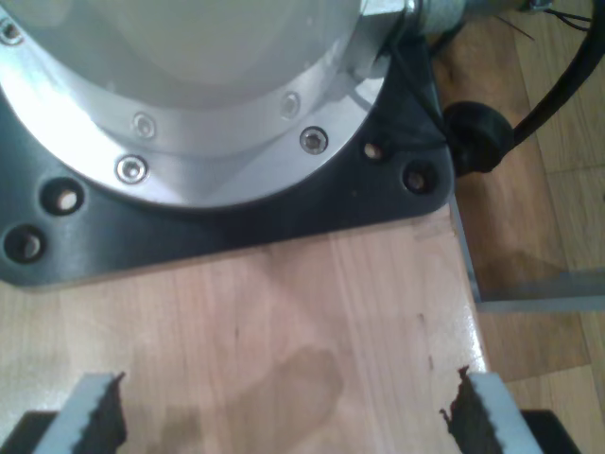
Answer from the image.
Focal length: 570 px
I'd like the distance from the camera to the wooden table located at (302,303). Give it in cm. 18.6 centimeters
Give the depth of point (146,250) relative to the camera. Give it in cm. 17.8 centimeters
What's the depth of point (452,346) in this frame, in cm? 18.9 centimeters
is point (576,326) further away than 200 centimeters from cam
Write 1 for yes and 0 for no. 0
